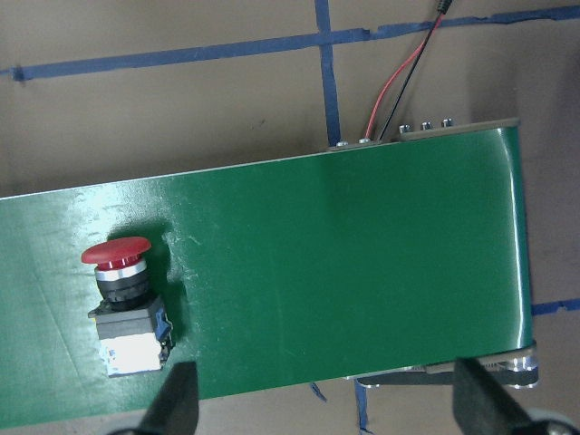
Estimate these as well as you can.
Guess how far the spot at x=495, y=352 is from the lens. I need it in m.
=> 0.284 m.
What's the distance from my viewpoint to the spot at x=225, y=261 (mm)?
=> 275 mm.
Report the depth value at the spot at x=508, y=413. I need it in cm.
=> 11.0 cm.
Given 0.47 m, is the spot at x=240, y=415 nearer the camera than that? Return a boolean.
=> True
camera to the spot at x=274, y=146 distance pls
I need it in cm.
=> 33.2 cm.
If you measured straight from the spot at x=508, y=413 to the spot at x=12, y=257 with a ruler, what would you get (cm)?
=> 28.6 cm.
